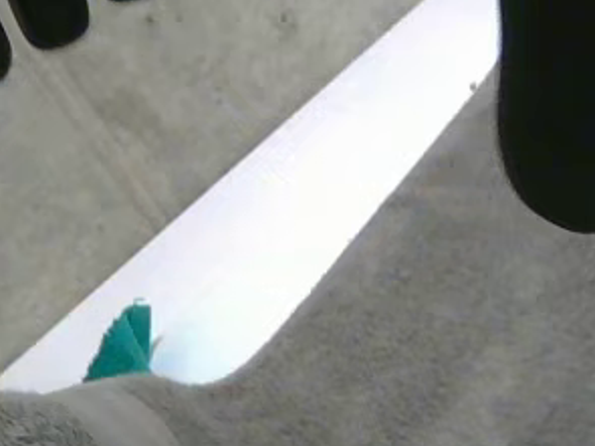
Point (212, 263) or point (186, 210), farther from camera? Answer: Point (186, 210).
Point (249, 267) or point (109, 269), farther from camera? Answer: Point (109, 269).
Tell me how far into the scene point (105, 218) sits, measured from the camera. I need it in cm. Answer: About 67.3 cm.
